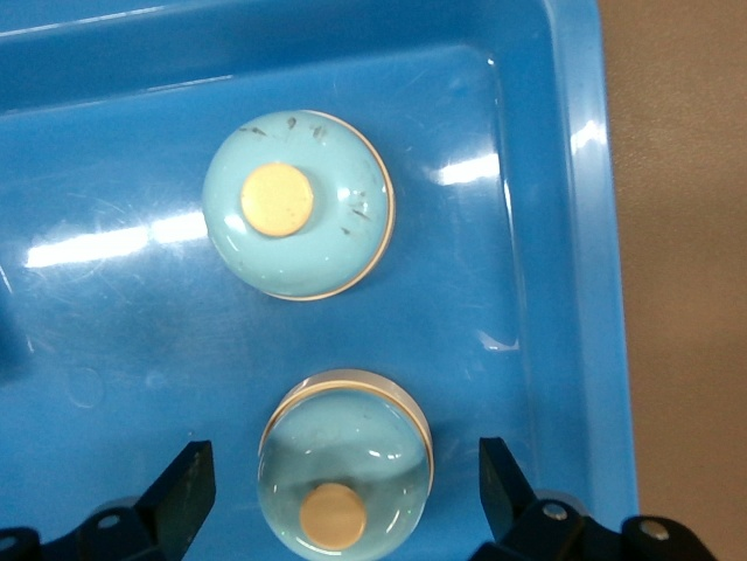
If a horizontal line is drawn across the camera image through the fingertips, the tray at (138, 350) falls above it.
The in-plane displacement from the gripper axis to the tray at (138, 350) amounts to 8.2 cm left and 3.2 cm up.
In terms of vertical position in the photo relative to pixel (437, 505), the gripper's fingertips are further up.
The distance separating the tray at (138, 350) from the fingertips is 9.0 cm.
